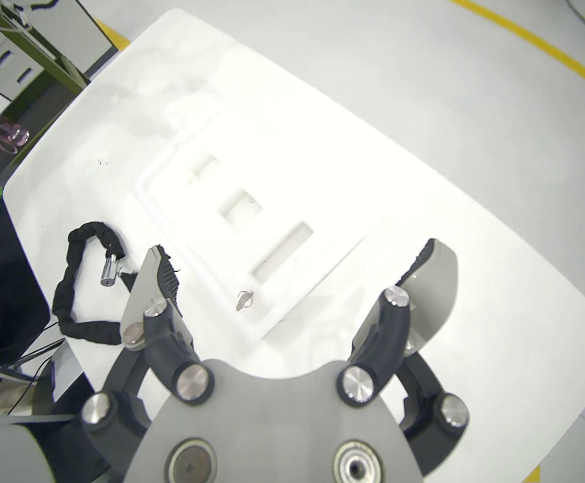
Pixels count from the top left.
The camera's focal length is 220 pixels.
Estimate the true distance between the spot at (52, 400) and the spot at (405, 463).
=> Looks like 94.0 cm.
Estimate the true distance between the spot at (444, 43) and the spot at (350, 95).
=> Looks like 59.9 cm.
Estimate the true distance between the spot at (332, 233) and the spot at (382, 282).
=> Looks like 9.2 cm.
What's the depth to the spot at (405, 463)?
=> It's about 4.8 cm away.
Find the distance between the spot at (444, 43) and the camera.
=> The spot at (444, 43) sits about 102.6 cm away.
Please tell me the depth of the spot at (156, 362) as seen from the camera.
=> 6.6 cm or so.
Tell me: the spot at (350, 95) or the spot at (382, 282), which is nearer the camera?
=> the spot at (382, 282)
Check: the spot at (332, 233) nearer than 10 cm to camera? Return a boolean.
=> false
